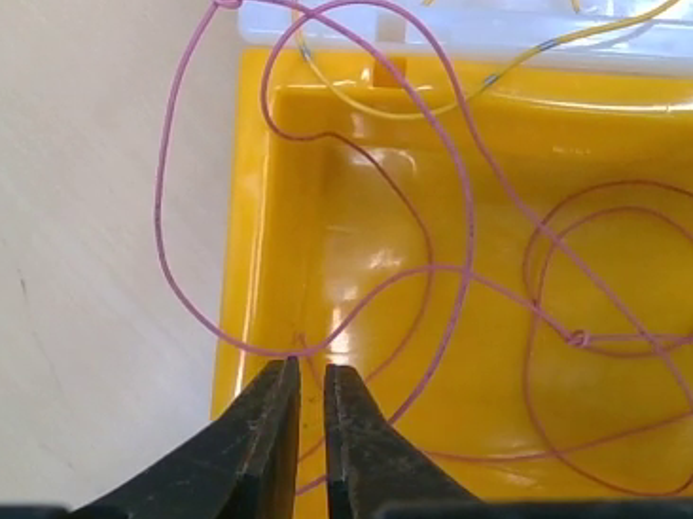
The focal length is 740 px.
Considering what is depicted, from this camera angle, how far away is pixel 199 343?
0.830 ft

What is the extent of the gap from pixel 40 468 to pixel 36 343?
0.045 metres

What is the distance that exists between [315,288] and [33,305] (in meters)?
0.101

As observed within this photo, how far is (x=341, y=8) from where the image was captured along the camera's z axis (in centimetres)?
17.0

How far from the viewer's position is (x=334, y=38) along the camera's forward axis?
0.560 feet

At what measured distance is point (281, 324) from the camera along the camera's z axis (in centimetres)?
20.1

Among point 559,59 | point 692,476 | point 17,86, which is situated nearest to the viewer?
point 559,59

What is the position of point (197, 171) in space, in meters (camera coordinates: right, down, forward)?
(-0.050, -0.030, 0.253)

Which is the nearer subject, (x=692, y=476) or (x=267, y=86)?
(x=267, y=86)

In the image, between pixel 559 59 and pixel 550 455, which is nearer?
pixel 559 59

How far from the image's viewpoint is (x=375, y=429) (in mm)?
105

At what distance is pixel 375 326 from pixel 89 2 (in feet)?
0.484

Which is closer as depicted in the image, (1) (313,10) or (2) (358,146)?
(1) (313,10)

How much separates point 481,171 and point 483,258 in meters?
0.028

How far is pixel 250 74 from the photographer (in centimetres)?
17.6

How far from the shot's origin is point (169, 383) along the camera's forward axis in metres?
0.254

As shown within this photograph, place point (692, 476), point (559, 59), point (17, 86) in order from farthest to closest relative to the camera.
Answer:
1. point (17, 86)
2. point (692, 476)
3. point (559, 59)

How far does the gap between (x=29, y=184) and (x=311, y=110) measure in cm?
13.0

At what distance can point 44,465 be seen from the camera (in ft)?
0.849

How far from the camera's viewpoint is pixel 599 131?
7.09 inches

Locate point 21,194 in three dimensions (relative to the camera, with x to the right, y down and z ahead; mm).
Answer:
(-114, -23, 259)

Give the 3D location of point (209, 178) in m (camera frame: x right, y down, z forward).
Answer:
(-0.047, -0.027, 0.252)

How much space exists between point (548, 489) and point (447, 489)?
0.173 meters
